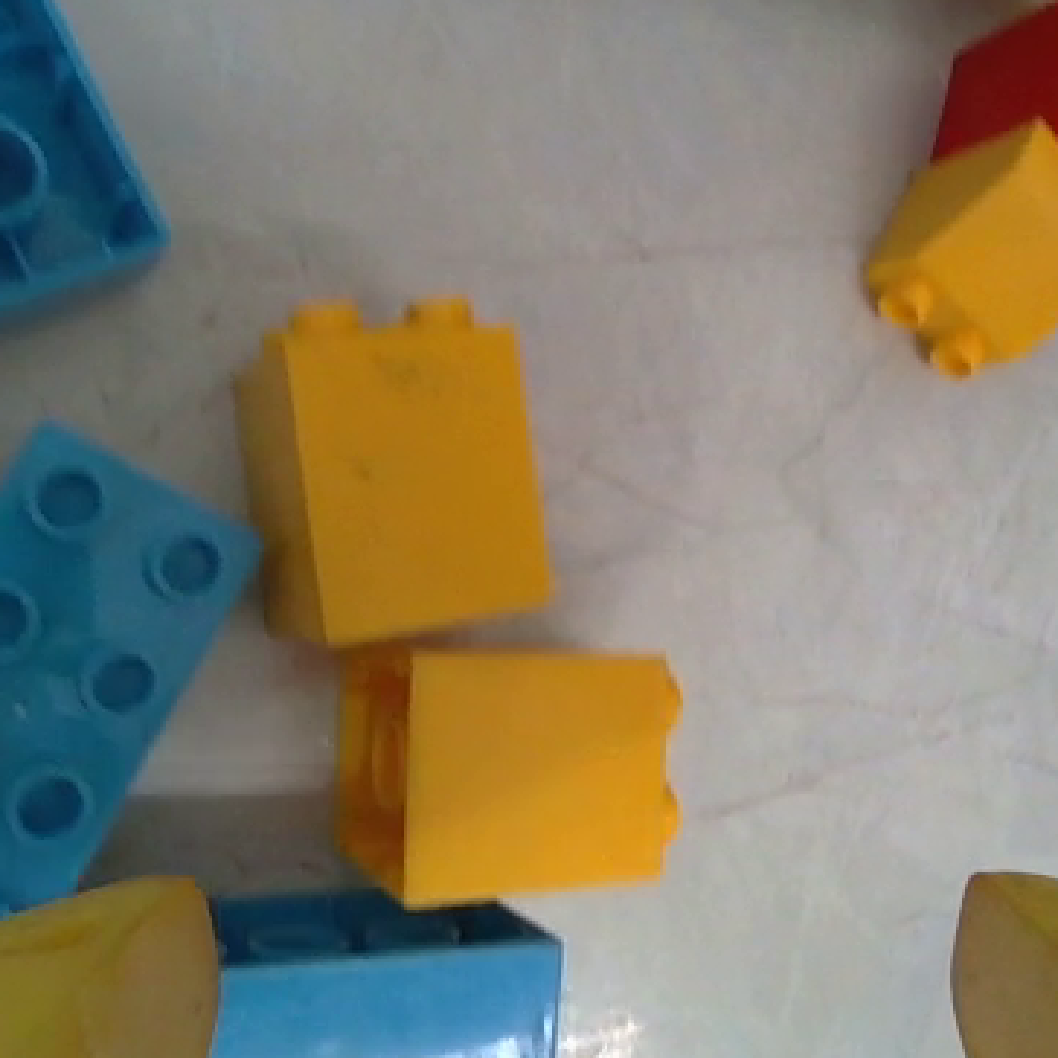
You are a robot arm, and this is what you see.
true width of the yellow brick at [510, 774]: 32 millimeters.
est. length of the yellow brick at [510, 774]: 49 millimeters.
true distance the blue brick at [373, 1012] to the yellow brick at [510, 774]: 33 millimeters.
